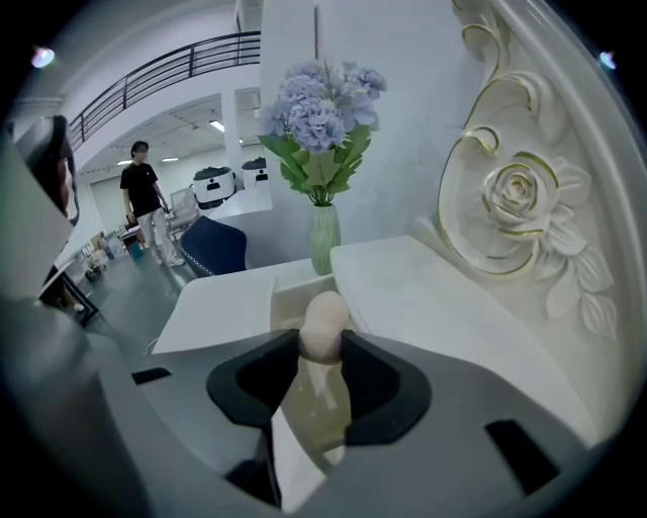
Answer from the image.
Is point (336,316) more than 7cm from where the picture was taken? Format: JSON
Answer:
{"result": true}
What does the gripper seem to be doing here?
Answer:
Holding a small beige rounded object
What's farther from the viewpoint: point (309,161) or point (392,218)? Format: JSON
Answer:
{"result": "point (392,218)"}
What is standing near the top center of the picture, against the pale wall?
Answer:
It is a green vase holding bluish-purple flowers.
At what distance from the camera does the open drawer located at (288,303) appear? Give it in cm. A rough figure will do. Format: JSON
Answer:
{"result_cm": 17}
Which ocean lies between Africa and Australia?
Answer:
The Indian Ocean
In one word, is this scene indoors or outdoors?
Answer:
Indoors
